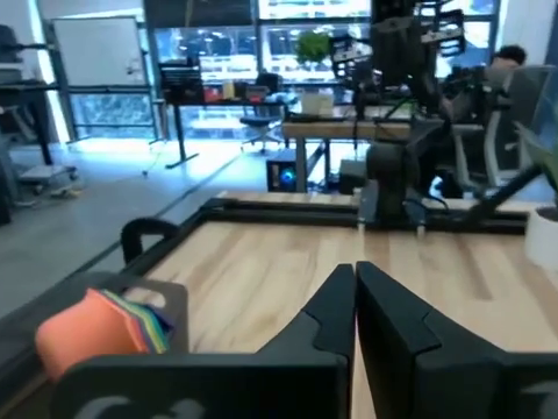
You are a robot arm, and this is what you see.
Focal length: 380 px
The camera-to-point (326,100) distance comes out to 2.38 m.
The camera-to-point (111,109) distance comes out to 4.80 m.
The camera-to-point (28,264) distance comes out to 2.61 m.
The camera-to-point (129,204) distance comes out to 3.72 m.
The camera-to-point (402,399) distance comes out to 0.06 m.
